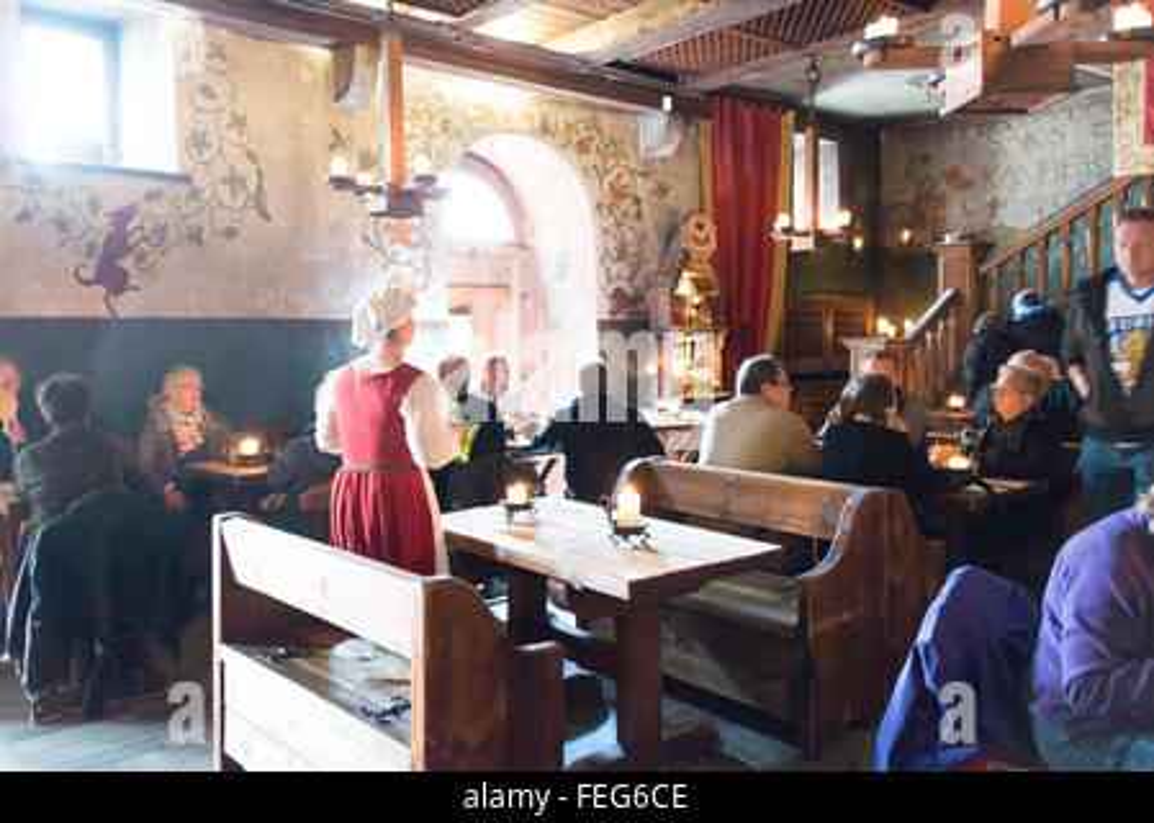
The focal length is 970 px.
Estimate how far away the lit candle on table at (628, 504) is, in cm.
321.2
